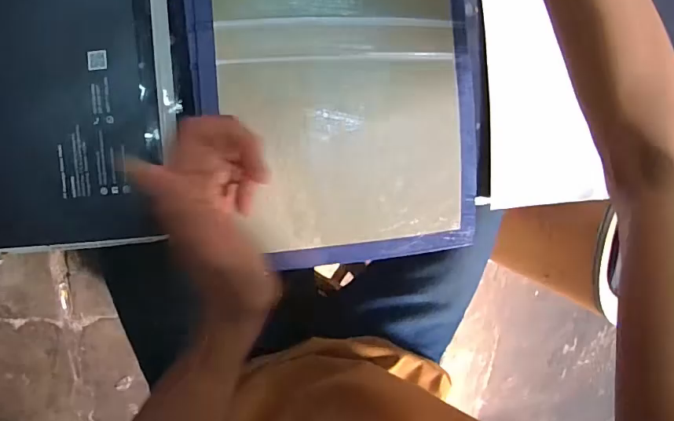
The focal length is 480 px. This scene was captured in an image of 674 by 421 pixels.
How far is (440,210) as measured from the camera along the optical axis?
36.8 cm

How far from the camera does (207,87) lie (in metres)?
0.301

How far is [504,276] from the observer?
1611 mm

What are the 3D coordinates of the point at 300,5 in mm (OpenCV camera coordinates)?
(-20, -139, 306)

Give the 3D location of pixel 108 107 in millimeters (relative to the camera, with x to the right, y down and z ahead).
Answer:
(-186, -85, 358)

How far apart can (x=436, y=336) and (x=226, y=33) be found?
0.434 metres

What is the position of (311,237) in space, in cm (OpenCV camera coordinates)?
(-1.8, 1.9, 33.6)

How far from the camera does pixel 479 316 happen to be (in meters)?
1.620

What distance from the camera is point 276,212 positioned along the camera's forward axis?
1.067 feet

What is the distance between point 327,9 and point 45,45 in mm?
236

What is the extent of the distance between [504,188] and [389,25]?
237 millimetres

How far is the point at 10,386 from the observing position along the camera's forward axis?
1143 millimetres

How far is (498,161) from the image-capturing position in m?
0.479

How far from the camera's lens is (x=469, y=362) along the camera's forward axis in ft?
5.399

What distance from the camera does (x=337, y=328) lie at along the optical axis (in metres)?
0.558
